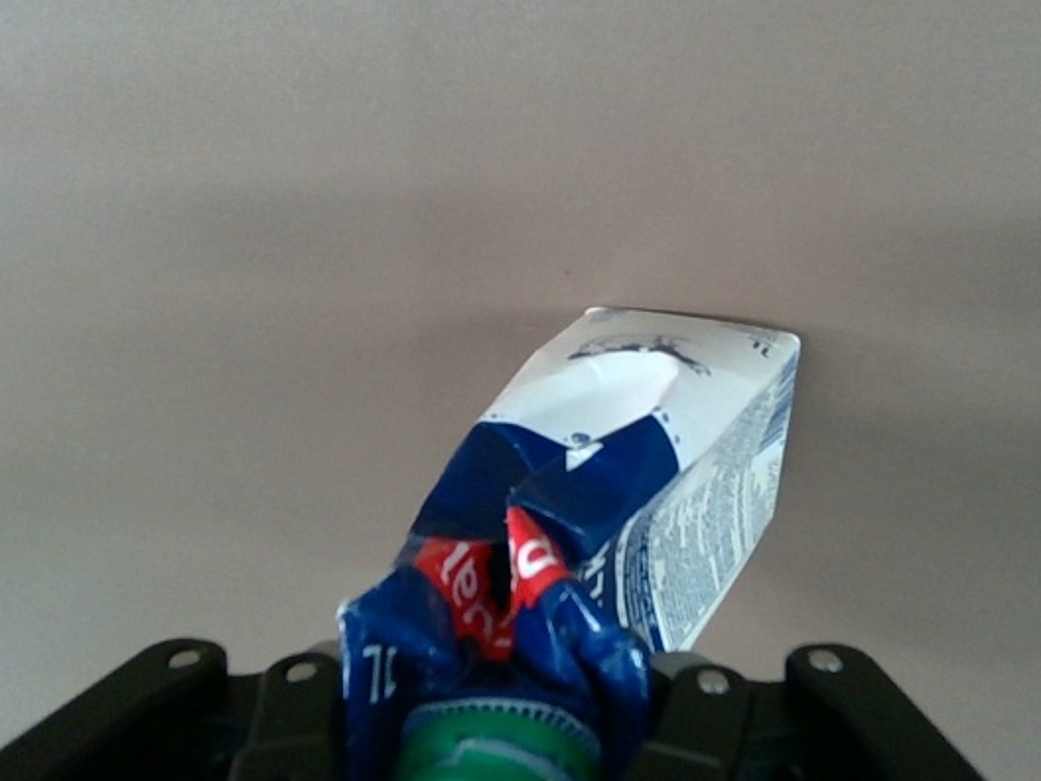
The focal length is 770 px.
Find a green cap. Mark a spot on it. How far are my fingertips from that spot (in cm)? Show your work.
Where the fingertips would meet: pixel (512, 614), depth ≈ 16.4 cm
Green cap: pixel (472, 752), depth ≈ 10.0 cm
Ahead = object depth − fingertip depth = 10.0 − 16.4 = -6.4 cm
Right of the fingertips ≈ -0.1 cm
Down from the fingertips ≈ -0.5 cm
Distance = √(ahead² + right² + down²) = √((-6.4)² + (-0.1)² + (-0.5)²) = 6.4 cm
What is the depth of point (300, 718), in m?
0.10
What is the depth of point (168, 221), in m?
0.31
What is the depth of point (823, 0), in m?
0.23
